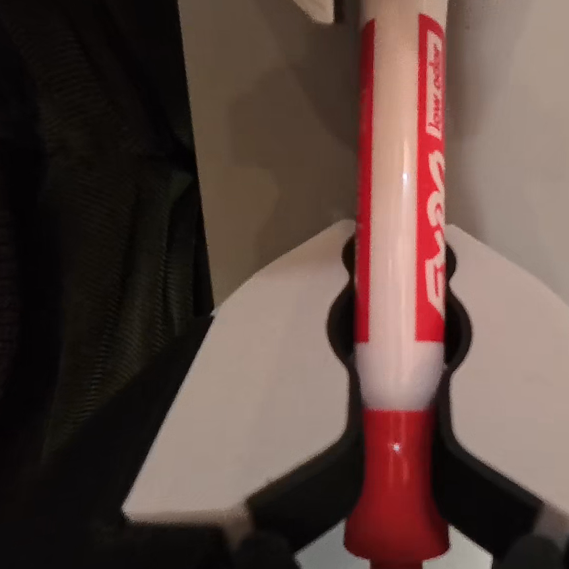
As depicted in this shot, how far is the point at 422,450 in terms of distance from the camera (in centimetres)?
8.9

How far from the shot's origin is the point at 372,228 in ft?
0.317

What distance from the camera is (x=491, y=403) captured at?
0.246ft

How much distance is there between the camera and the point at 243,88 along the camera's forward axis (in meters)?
0.162

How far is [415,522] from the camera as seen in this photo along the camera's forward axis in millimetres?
85
